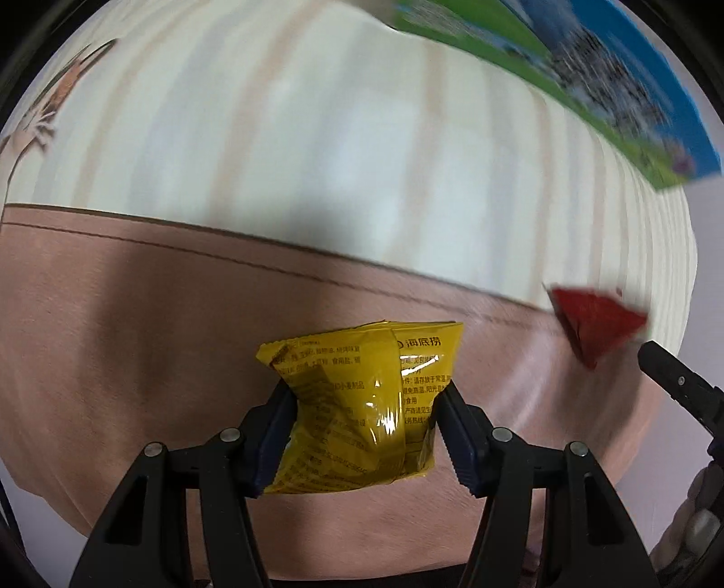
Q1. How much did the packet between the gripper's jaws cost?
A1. The photo doesn't show what the packet cost, so I can't tell.

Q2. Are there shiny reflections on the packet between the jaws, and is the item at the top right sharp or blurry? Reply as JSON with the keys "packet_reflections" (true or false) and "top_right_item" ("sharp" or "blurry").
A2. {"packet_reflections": true, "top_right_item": "blurry"}

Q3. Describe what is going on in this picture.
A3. Two black gripper jaws are on either side of a shiny yellow packet with printed text, above a surface that is part brown and part pale with stripes. A small red object lies to the right, and part of a blue and green item shows at the top right. Another black mechanical part reaches in from the right edge.

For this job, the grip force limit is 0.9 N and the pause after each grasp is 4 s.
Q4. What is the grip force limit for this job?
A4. The grip force limit is 0.9 N.

Q5. Report the point-to-point distance between the yellow snack packet at (362,407) and the spot at (558,130). Answer in mm. Number only.
A5. 199

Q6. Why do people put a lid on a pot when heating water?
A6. A lid keeps heat and steam in, so the water boils sooner.

